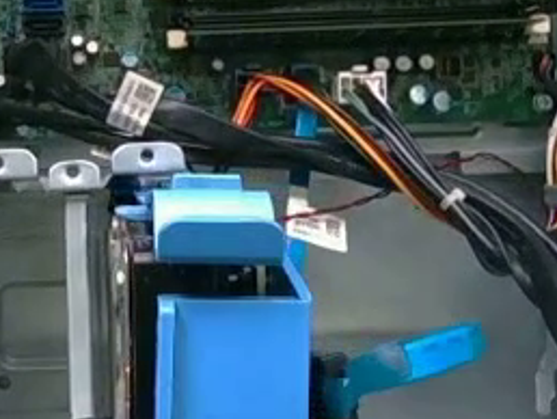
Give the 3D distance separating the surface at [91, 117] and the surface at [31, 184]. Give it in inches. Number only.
3.0

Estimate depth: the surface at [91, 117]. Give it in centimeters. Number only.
28.0

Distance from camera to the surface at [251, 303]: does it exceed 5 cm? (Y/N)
Y.

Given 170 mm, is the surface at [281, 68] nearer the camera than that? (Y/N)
N.

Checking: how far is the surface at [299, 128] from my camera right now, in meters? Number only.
0.313

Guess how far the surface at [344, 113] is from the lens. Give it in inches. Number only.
11.9

